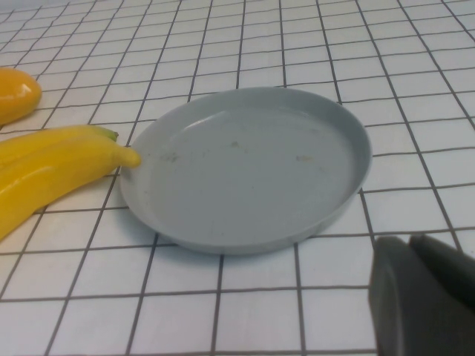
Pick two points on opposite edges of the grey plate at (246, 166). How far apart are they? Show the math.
Actual size ≈ 18.7 cm
Edge pixels: (121, 170), (368, 170)
Size in pixels = 368 - 121 = 247 px
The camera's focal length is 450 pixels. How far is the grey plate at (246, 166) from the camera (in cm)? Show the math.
Distance = focal length × actual size / size in pixels = 450 × 18.7 / 247 = 34.1 cm
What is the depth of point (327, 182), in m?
0.328
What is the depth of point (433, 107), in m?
0.387
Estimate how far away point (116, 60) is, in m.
0.556
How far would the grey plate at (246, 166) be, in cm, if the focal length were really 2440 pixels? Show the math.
Distance = focal length × actual size / size in pixels = 2440 × 18.7 / 247 = 184.7 cm
